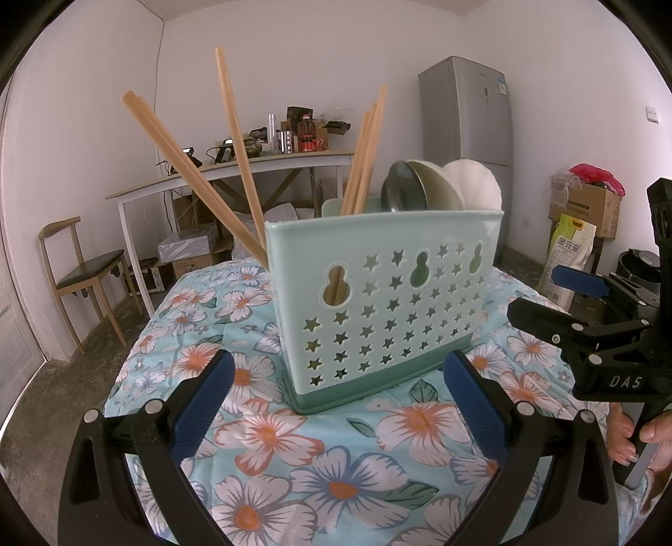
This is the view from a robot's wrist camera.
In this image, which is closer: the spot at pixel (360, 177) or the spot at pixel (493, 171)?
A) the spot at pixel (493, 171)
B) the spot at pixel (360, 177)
B) the spot at pixel (360, 177)
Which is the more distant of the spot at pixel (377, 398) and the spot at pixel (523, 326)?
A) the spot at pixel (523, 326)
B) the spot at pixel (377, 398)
B) the spot at pixel (377, 398)
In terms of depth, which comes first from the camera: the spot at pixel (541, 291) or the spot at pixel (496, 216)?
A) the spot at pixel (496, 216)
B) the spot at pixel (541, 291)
A) the spot at pixel (496, 216)
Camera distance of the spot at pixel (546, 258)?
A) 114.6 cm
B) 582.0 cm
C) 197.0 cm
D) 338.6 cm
A) 114.6 cm
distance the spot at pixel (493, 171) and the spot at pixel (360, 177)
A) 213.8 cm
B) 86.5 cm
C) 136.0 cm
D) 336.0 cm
A) 213.8 cm
